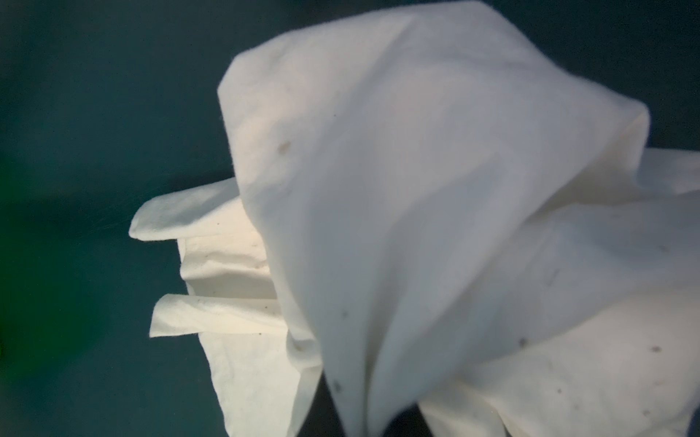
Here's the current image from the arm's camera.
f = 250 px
(1) Tell me how far into the scene the point at column 66, row 86 sits, measured from the camera.
Solution: 239 millimeters
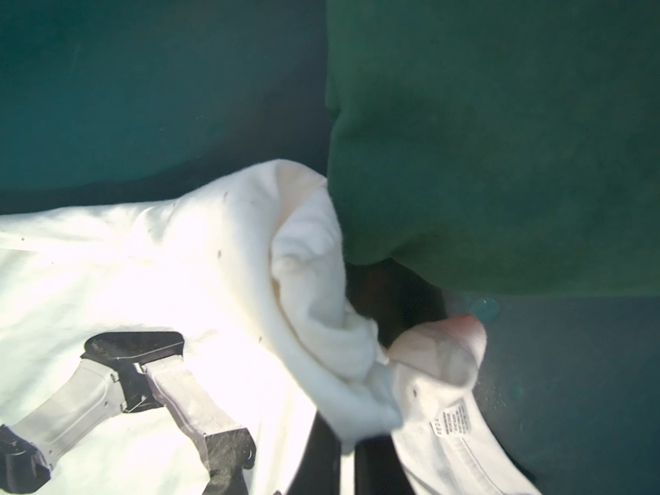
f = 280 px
(2) Tell me how far into the scene the point at column 64, row 413 sits, measured from the camera.
Solution: 200 millimeters
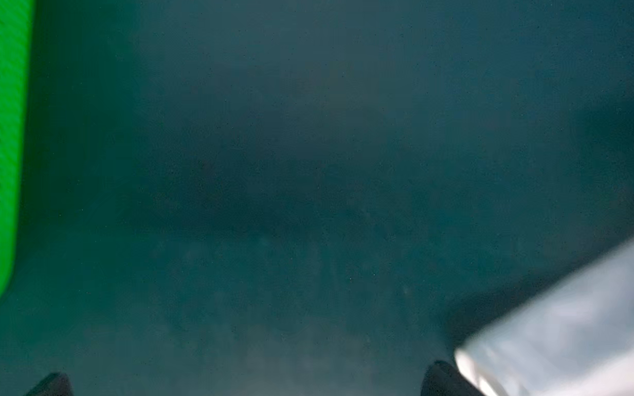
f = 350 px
(3) Tell me how far into the scene the point at column 361, row 57 sits, measured from the camera.
Solution: 233 millimeters
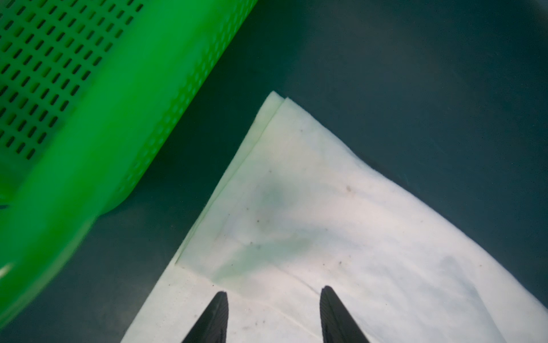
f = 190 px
(4) Tell me how far into the scene the point at column 424, row 149 sits, measured from the camera.
Solution: 175 millimeters
